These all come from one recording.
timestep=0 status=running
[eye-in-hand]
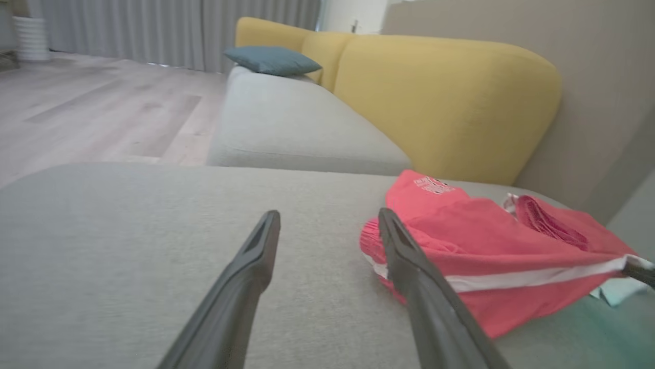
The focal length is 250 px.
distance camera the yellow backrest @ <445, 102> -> 27.2 inches
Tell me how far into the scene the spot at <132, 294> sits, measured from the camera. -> 7.6 inches
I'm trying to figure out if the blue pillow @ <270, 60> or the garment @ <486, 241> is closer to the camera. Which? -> the garment
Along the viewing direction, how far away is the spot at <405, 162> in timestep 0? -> 29.1 inches
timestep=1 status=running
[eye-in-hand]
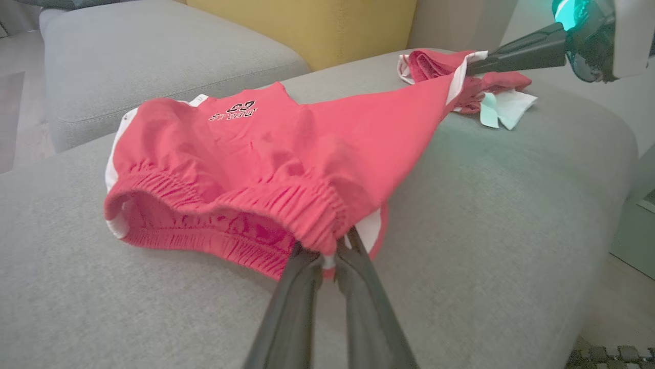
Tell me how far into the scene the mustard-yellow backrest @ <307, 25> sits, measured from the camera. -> 25.3 inches
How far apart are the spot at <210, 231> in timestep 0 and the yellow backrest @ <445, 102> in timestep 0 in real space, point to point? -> 27.2 inches
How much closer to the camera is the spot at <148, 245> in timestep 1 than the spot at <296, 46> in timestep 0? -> 91.9 inches
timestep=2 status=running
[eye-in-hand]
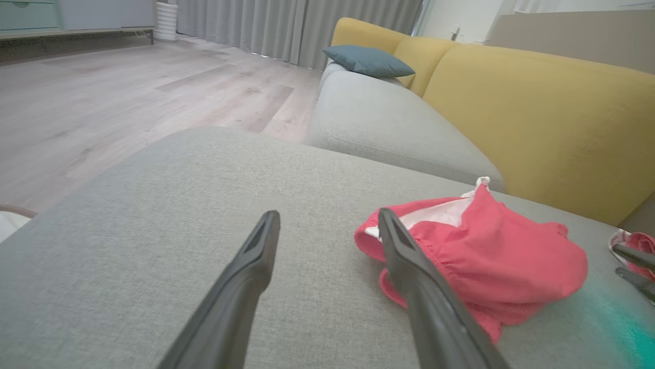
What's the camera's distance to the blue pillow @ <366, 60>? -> 61.6 inches
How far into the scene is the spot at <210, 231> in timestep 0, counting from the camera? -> 10.4 inches
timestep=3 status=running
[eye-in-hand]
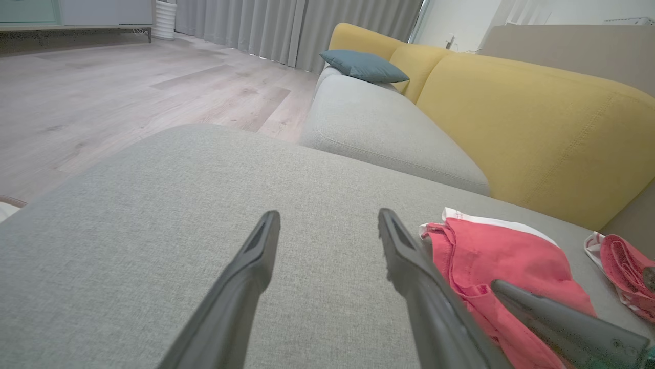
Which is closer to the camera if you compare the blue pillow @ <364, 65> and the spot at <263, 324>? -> the spot at <263, 324>
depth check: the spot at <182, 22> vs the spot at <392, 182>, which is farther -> the spot at <182, 22>
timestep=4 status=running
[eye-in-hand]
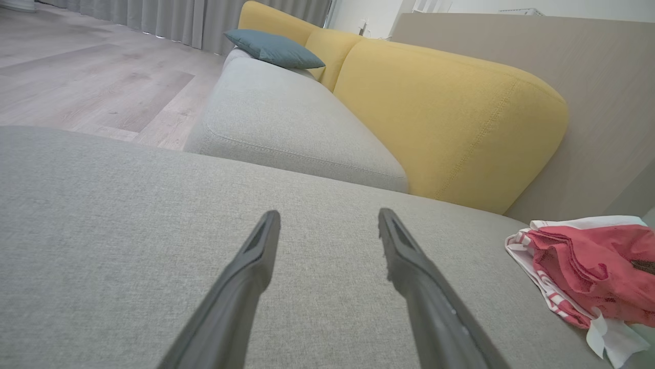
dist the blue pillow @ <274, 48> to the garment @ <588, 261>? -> 63.3 inches
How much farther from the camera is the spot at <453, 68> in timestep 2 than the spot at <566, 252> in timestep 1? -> 40.6 inches
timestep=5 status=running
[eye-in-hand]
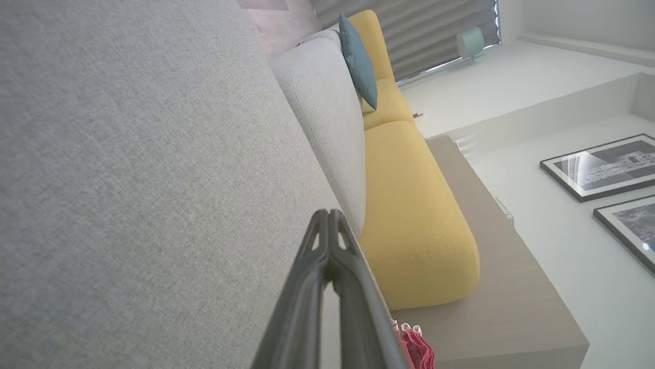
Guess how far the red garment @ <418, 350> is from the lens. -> 18.9 inches
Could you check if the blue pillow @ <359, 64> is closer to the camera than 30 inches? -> no
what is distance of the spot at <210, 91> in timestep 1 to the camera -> 20.3 inches
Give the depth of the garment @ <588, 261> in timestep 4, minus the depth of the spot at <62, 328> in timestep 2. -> 5.6 inches
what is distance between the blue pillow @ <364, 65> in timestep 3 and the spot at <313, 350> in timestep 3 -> 67.8 inches
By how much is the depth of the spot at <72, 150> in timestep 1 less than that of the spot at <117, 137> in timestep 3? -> 27.2 inches
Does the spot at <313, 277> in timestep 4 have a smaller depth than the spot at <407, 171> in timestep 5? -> yes
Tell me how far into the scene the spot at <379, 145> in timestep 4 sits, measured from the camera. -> 31.2 inches
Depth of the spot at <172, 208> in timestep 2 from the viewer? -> 9.8 inches
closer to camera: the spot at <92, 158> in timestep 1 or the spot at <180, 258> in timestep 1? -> the spot at <180, 258> in timestep 1
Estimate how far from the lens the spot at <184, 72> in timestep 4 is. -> 77.3 inches
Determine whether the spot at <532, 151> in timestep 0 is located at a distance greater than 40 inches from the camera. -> no
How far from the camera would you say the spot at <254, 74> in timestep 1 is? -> 22.4 inches
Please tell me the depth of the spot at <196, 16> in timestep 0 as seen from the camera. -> 113.4 inches
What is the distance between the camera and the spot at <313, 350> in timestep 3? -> 7.1 inches
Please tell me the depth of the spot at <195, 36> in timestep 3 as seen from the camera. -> 130.9 inches
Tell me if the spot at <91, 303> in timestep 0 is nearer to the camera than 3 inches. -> no
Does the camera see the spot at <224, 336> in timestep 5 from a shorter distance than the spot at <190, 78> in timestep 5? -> yes
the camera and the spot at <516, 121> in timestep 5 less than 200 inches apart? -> yes
